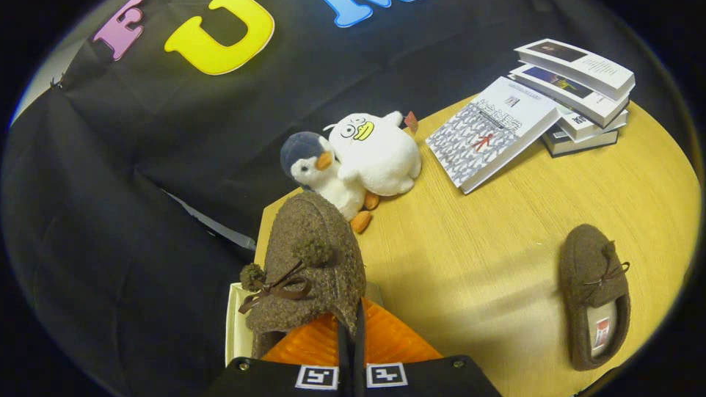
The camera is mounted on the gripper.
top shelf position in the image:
Not found
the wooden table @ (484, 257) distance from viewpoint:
32.0 cm
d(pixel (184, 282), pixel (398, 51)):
111.8 cm
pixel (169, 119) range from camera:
60.2 cm
